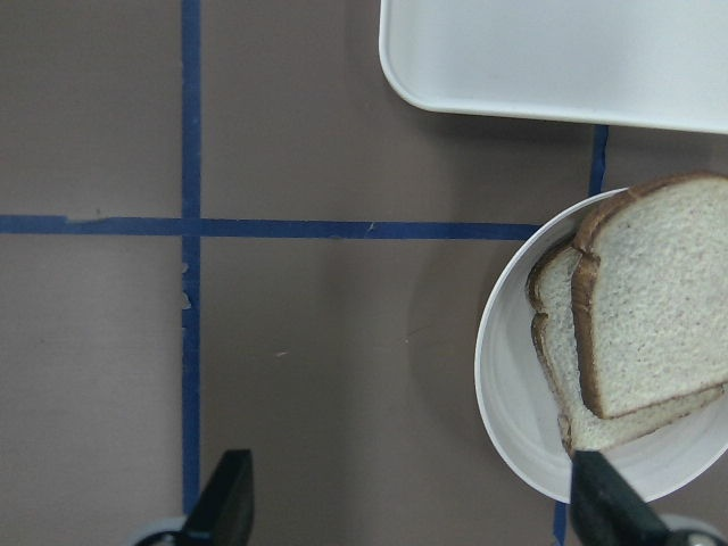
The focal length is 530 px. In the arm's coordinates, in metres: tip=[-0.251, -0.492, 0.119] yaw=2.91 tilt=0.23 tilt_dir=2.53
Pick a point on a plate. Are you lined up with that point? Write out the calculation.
Plate: pixel (516, 403)
Going straight down, the gripper lands at: (339, 338)
Gap right in the picture ≈ 0.101 m
Gap up in the picture ≈ -0.043 m
Picture right, in the arm's axes = (cos(yaw), sin(yaw)) = (cos(2.91), sin(2.91)) = (-0.973, 0.230)
Picture up, in the arm's axes = (-sin(yaw), cos(yaw)) = (-0.230, -0.973)
Move = gap right × picture right + gap up × picture up = 0.101 × (-0.973, 0.230) + (-0.043) × (-0.230, -0.973) = (-0.088, 0.065) m
New position = tip + move = (-0.251, -0.492) + (-0.088, 0.065) = (-0.339, -0.427) m
Distance to move = √((-0.088)² + 0.065²) = 0.109 m
Lined up (within 0.02 m)? 0.109 ≥ 0.02, so no
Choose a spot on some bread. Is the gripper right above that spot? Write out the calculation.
Bread: pixel (651, 279)
Going straight down, the gripper lands at: (339, 338)
Gap right in the picture ≈ 0.152 m
Gap up in the picture ≈ 0.034 m
Picture right, in the arm's axes = (cos(yaw), sin(yaw)) = (cos(2.91), sin(2.91)) = (-0.973, 0.230)
Picture up, in the arm's axes = (-sin(yaw), cos(yaw)) = (-0.230, -0.973)
Move = gap right × picture right + gap up × picture up = 0.152 × (-0.973, 0.230) + 0.034 × (-0.230, -0.973) = (-0.156, 0.002) m
New position = tip + move = (-0.251, -0.492) + (-0.156, 0.002) = (-0.407, -0.490) m
Distance to move = √((-0.156)² + 0.002²) = 0.156 m
Lined up (within 0.02 m)? 0.156 ≥ 0.02, so no
